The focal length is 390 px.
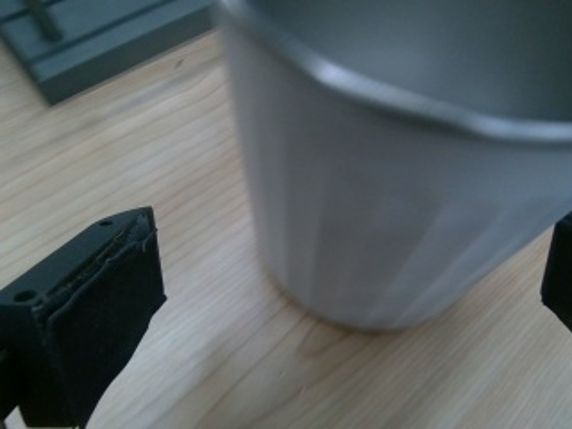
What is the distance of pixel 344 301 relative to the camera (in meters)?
0.110

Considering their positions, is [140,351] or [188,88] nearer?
[140,351]

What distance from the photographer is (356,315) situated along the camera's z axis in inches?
4.63

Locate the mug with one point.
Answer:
(433, 161)

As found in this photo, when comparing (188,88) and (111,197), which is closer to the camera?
(111,197)

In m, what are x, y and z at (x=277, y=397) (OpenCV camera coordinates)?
(-0.002, 0.057, 0.122)

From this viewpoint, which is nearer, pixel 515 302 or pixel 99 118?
pixel 515 302

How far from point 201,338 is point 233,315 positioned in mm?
13

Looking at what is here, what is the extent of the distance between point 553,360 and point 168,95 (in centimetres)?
19.0

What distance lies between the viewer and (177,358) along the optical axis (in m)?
0.128

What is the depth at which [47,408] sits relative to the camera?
6.3 cm

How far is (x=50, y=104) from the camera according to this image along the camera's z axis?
0.181 meters

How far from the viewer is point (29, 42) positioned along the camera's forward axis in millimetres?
175

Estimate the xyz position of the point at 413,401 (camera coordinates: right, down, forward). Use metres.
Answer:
(0.041, 0.059, 0.120)

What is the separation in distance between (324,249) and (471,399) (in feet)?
0.257

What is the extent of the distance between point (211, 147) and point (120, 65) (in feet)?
0.215

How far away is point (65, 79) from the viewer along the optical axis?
177 mm

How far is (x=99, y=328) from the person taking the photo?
7.0 cm
